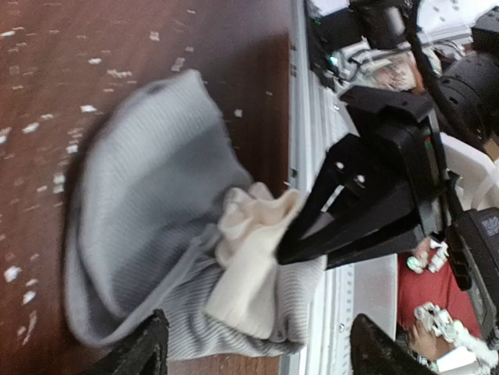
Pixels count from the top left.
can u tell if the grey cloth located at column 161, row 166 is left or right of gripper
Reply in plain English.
To bring the tool in line with the grey cloth, nudge it left.
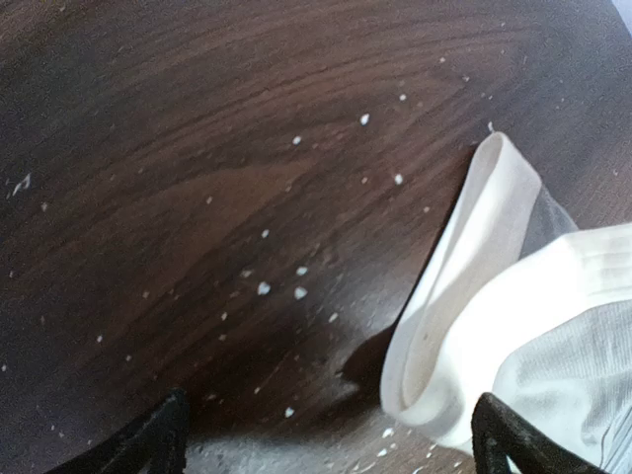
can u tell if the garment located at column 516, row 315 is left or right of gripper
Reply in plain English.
To bring the tool in line with the garment, nudge it right.
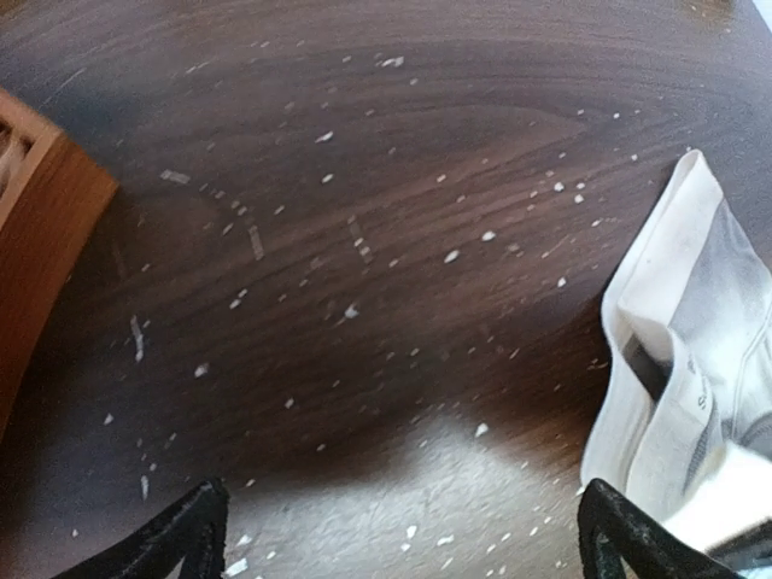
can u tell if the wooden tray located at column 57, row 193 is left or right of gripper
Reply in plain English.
To bring the tool in line with the wooden tray, nudge it left.
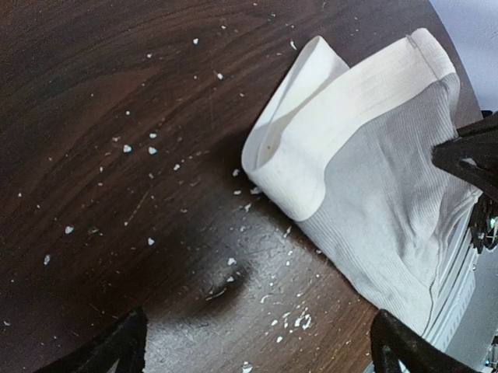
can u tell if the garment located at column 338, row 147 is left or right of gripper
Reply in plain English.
To bring the tool in line with the garment, nudge it right.
